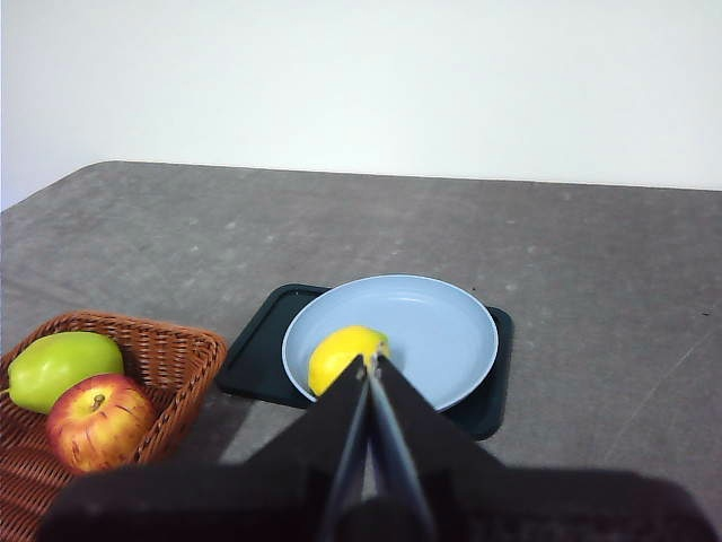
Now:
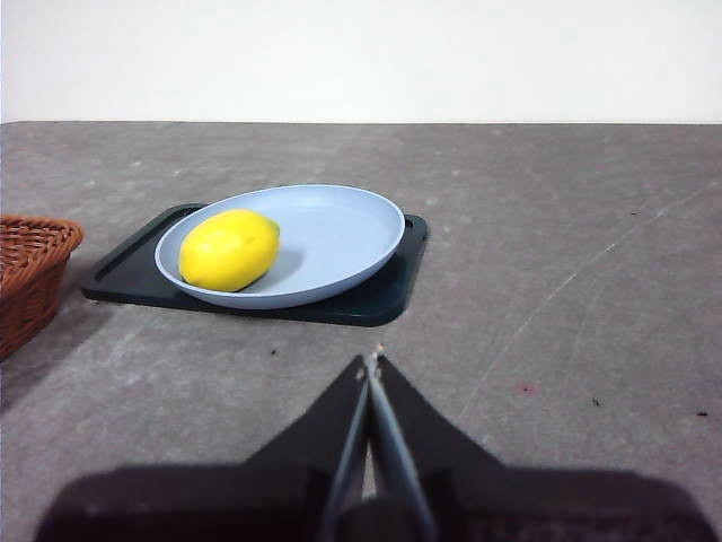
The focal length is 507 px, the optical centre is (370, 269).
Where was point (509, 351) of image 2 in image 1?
hidden
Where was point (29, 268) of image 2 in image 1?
[194, 390]
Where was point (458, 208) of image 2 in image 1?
[538, 297]
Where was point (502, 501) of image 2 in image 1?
on the gripper
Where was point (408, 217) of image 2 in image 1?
[493, 311]
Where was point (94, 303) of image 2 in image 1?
[229, 397]
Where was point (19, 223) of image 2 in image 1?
[168, 332]
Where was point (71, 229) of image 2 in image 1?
[217, 344]
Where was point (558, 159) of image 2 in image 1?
[630, 237]
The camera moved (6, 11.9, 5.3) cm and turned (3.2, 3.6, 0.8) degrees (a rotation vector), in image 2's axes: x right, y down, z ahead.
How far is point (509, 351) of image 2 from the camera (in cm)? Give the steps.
Same point in image 1: hidden, so can't triangulate
Depth by eye ≈ 32.0 cm
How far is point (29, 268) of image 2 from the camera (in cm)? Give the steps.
Same point in image 1: (194, 390)
Lens distortion: small
With the camera's turn undone = (194, 390) rotated by (-3.2, -3.6, -0.8) degrees = (156, 427)
Disparity in y = 427 - 268 = 159 px
Pixels from centre = 427 - 269 = 158 px
Depth = (focal length * move down - pixels from centre * move ahead) / disparity = (507 * 11.9 - 158 * 5.3) / 159 = (6033.3 - 837.4) / 159 = 5195.9 / 159 = 32.7 cm
